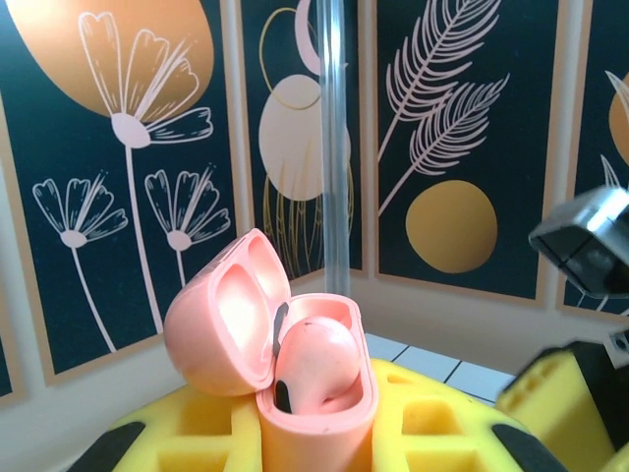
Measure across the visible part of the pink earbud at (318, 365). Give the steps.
Physical size: about 1.5 cm
Edge pixels: (276, 365), (360, 365)
Size in pixels = 360 - 276 = 84 px
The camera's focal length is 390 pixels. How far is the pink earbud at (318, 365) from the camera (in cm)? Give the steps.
Distance = focal length * physical size / size in pixels = 390 * 1.5 / 84 = 7.0 cm
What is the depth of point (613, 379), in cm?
17.9
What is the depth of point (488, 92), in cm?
65.8
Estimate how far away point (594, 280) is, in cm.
16.9
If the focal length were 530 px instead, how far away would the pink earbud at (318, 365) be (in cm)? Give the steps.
Distance = focal length * physical size / size in pixels = 530 * 1.5 / 84 = 9.5 cm
